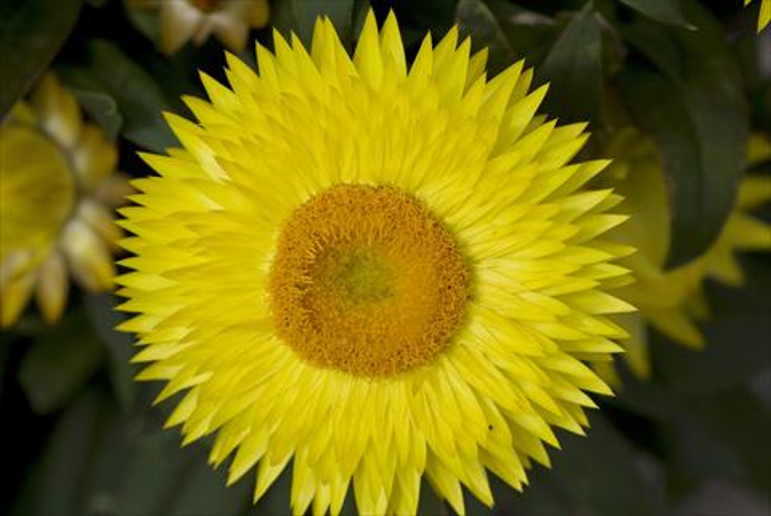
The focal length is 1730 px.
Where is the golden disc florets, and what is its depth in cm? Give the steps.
Location: (367, 282)
Endpoints: (278, 246), (460, 319)
Size in pixels = √((460 - 278)² + (319 - 246)²) = 196 px
Real size ≈ 2.1 cm
Depth = focal length × real size / size in pixels = 1730 × 2.1 / 196 = 18.5 cm
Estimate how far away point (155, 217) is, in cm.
18.5
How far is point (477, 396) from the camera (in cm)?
18.6
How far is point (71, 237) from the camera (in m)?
0.216
